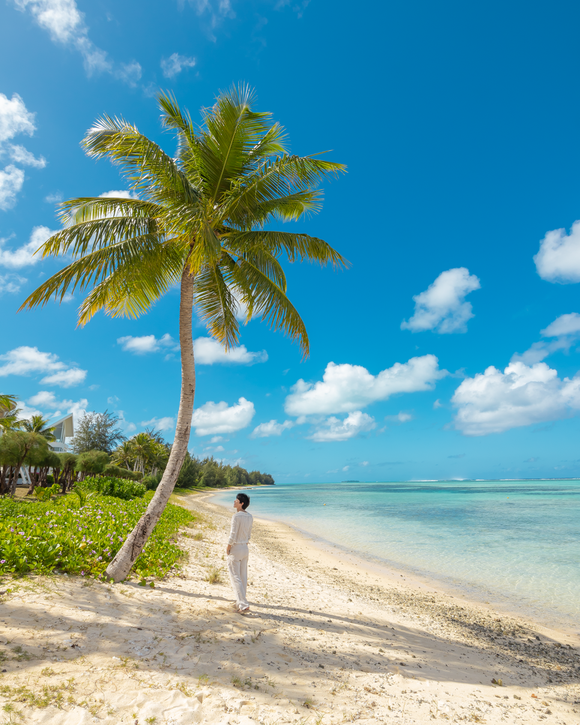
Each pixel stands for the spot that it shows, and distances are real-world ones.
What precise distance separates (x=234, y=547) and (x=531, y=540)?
57.6 ft

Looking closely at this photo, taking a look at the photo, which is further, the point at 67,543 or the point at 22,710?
the point at 67,543

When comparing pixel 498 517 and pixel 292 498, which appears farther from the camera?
pixel 292 498

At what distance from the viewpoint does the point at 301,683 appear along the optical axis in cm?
377

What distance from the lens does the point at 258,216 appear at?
8.20m

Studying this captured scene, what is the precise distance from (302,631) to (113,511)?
7.18m

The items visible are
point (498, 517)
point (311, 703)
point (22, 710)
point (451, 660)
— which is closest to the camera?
point (22, 710)

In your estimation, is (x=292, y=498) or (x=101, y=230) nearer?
(x=101, y=230)

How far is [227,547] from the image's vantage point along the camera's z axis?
584cm

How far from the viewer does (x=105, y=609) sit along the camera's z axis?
4.86 metres

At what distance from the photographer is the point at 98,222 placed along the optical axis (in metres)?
7.15

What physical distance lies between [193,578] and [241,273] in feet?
20.3

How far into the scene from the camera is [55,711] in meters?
2.82

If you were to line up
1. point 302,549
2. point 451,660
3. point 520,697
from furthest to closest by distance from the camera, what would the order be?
point 302,549 > point 451,660 > point 520,697

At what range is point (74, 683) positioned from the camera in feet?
10.4

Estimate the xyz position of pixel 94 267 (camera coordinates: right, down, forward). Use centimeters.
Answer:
(-364, -177, 715)

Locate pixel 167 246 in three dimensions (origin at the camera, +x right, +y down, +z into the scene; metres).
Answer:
(-2.50, -2.38, 7.87)

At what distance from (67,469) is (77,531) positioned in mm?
22123

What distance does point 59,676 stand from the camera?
10.6 feet

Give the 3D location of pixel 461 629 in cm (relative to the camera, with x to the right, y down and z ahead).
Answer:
(304, 474, 682)

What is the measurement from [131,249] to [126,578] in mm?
5840

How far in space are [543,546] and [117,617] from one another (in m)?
17.7

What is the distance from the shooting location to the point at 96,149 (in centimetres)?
734
